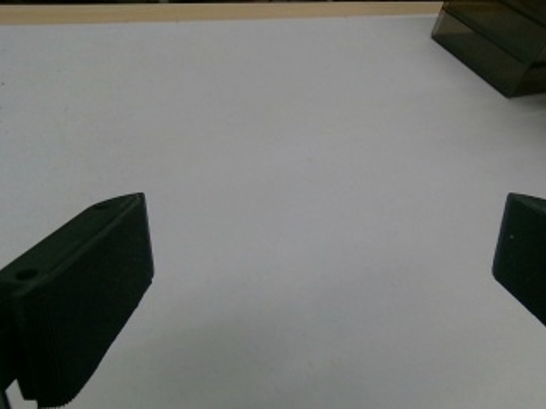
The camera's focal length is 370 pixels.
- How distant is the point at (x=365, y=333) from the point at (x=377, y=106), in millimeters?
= 210
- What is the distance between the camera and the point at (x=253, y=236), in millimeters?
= 217
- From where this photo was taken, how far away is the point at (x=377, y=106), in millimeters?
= 321
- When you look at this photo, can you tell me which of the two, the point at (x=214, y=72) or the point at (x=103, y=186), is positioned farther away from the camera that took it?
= point at (x=214, y=72)
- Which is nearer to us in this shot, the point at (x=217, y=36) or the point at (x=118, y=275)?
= point at (x=118, y=275)
